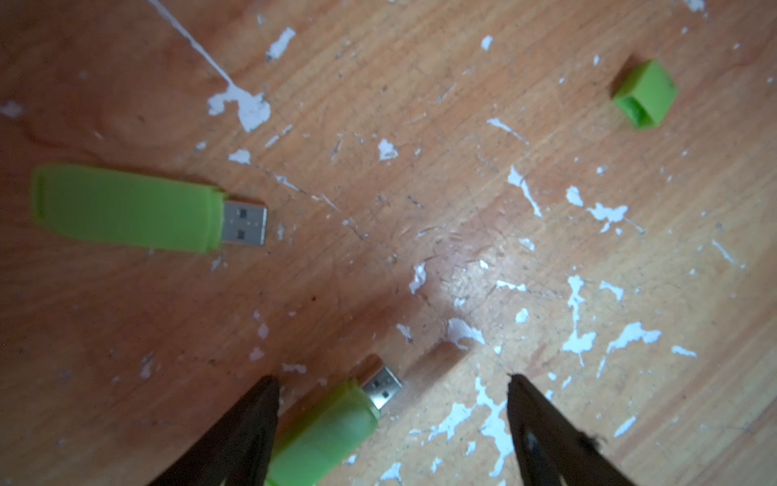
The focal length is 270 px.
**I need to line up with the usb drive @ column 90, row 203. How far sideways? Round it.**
left: 3 inches

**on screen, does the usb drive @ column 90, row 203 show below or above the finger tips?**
above

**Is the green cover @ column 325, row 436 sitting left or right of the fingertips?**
left

